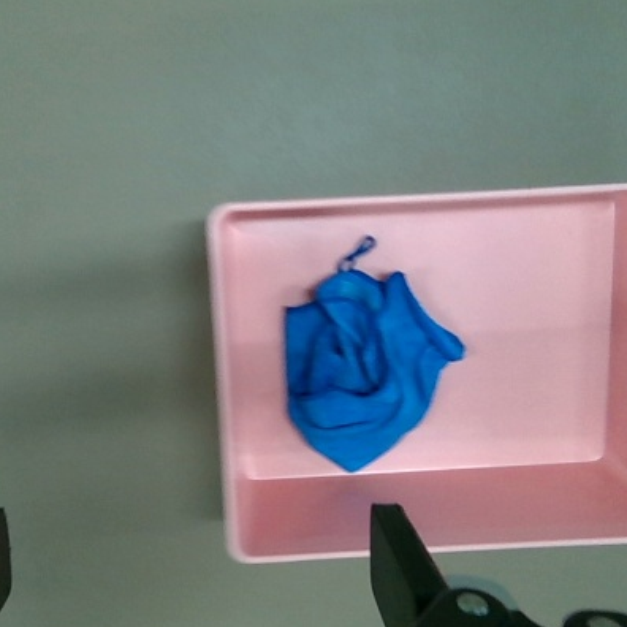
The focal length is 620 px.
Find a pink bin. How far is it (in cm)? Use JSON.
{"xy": [566, 434], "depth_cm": 49.7}
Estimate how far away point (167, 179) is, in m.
0.466
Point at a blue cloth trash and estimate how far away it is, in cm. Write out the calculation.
Pixel: (369, 355)
Edges: (293, 419), (421, 305)
Size in pixels = √((421 − 293)² + (419 − 305)²) = 171 px
Physical size ≈ 13.1 cm
Depth = focal length × physical size / size in pixels = 620 × 13.1 / 171 = 47.5 cm
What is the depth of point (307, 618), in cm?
52.8
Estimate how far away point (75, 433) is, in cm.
50.1
